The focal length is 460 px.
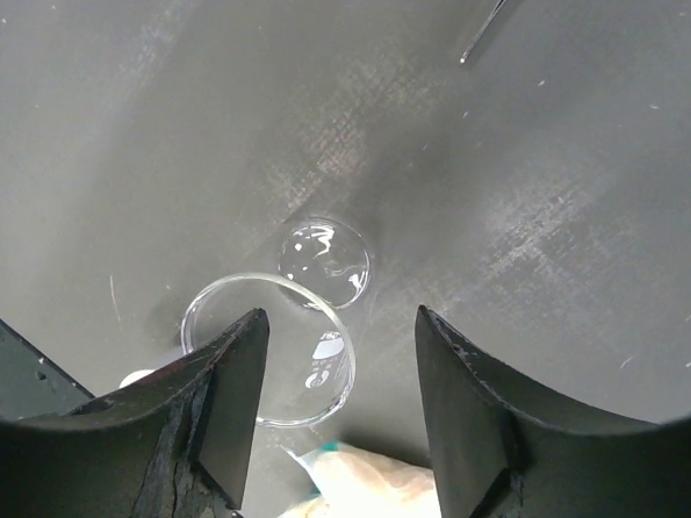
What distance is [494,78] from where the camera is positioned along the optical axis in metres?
0.16

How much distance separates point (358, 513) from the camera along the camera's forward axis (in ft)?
0.70

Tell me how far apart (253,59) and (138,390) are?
0.14 m

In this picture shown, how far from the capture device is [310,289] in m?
0.21

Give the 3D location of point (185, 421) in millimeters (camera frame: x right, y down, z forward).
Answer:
(-26, 27, 75)

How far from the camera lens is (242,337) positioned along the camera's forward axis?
11.6 centimetres

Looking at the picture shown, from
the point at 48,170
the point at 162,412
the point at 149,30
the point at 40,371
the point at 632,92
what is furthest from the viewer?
the point at 40,371

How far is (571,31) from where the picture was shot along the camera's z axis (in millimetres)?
151

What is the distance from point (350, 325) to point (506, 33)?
0.445ft

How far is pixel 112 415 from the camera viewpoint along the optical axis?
0.07 m

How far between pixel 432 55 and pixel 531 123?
44 mm

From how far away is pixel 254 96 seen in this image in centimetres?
18.3

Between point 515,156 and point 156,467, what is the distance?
15.6 centimetres

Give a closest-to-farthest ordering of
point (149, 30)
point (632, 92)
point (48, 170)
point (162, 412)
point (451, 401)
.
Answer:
point (162, 412) < point (451, 401) < point (632, 92) < point (149, 30) < point (48, 170)

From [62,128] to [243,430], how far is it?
0.564ft

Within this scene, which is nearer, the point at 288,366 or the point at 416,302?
the point at 416,302

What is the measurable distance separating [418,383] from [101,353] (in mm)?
176

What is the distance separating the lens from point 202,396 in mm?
84

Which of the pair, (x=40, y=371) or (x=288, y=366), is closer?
(x=288, y=366)

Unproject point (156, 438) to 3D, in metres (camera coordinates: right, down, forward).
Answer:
(-0.026, 0.025, 0.064)

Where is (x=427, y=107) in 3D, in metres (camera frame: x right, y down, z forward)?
(0.031, -0.057, 0.170)

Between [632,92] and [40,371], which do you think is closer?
[632,92]

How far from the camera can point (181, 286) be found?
0.742 ft
